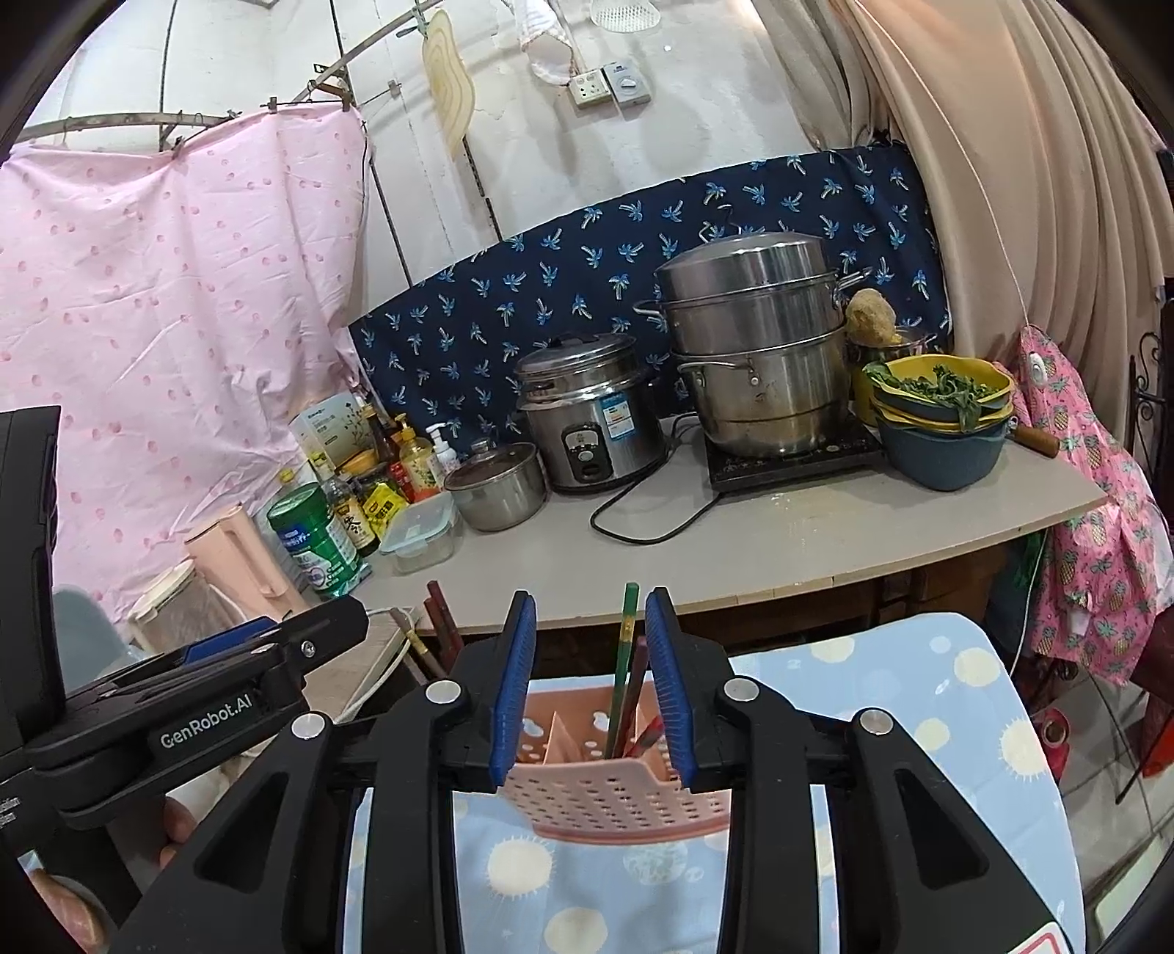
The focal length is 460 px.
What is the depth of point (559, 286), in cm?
92.8
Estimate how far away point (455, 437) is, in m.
1.19
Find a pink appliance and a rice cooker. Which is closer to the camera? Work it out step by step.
Pink appliance: at (230, 551), depth ≈ 53.7 cm
Rice cooker: at (585, 395), depth ≈ 75.1 cm
Depths: 53.7 < 75.1
Closer: pink appliance
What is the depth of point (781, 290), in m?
0.52
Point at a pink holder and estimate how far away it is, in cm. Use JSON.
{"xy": [585, 796], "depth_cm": 26.3}
